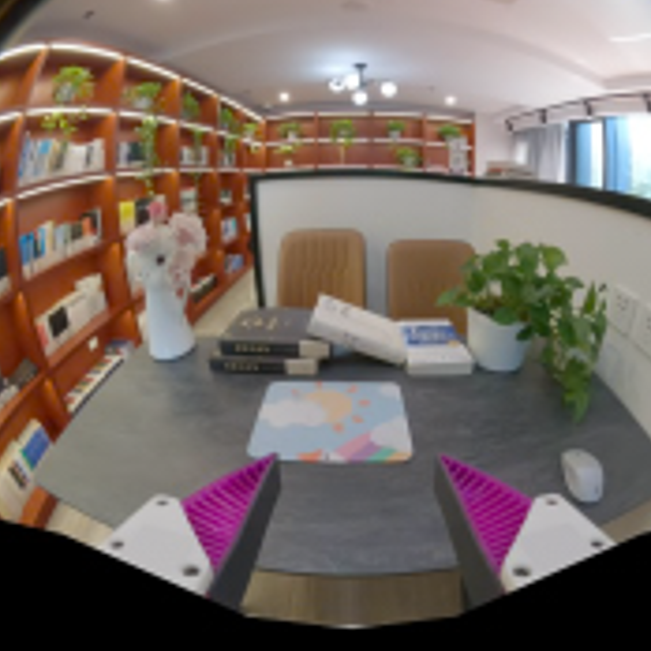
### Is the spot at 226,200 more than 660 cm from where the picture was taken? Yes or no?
No

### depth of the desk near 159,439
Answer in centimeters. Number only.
49.0

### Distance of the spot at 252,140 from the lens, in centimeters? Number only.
385.3

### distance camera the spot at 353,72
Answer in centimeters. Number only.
257.8

